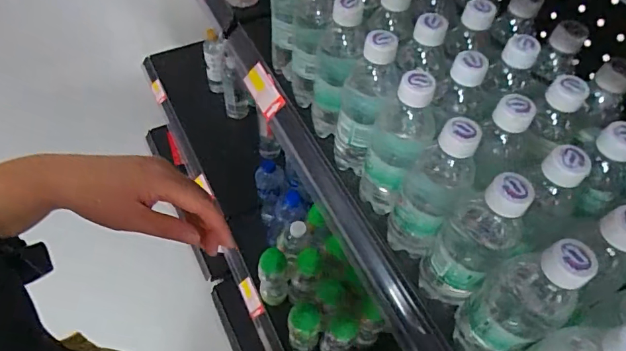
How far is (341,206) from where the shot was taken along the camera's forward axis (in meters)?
0.56

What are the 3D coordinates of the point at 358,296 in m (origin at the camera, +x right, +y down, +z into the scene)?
(0.089, 0.238, 0.883)

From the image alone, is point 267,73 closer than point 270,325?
Yes

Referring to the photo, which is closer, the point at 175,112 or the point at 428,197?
the point at 428,197

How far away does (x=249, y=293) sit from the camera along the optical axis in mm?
1076

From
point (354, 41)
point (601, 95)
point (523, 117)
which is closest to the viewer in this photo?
point (523, 117)

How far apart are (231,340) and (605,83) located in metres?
1.27

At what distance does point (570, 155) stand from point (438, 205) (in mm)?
127

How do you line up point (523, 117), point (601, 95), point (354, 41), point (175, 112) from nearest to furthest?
point (523, 117) < point (601, 95) < point (354, 41) < point (175, 112)

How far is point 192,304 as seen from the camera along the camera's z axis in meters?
1.46

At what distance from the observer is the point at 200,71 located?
1496 millimetres

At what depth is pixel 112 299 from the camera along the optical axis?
1.46m

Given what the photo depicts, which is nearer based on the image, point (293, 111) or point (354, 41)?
point (354, 41)

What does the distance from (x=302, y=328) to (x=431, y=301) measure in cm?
43.0

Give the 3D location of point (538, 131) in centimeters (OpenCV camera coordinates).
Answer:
(22.1, -4.3, 44.0)

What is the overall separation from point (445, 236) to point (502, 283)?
0.244 feet

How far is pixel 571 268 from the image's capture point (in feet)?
0.97

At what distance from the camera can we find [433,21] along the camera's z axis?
43.4cm

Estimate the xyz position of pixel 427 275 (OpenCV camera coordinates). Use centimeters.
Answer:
(12.2, 10.6, 47.6)

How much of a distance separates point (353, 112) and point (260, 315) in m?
0.69

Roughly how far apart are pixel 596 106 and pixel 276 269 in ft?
2.16

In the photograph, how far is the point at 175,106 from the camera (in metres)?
1.61

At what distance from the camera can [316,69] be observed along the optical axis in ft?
1.82
